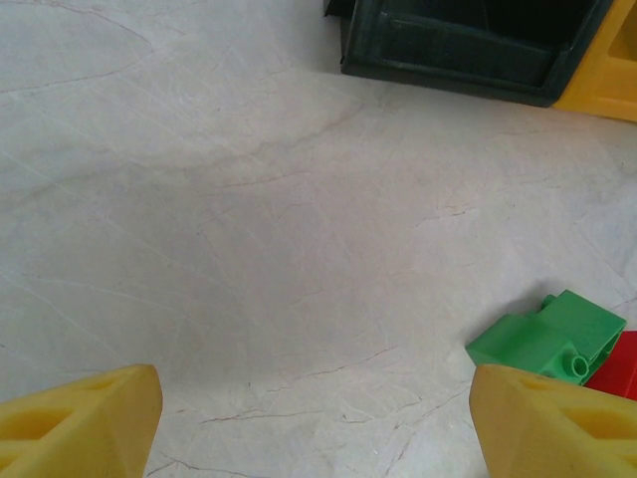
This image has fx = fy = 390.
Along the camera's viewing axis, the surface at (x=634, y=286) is 23.1 centimetres out.
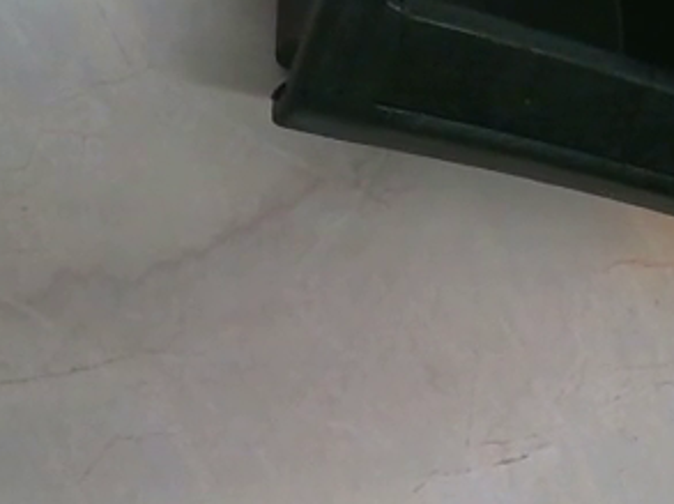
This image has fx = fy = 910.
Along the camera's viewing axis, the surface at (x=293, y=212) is 19.4 centimetres out.
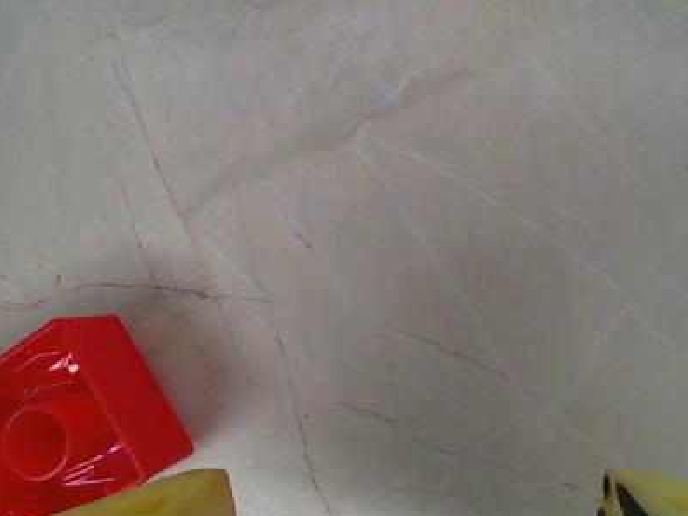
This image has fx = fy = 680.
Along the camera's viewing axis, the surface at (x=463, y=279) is 12.9 centimetres out.
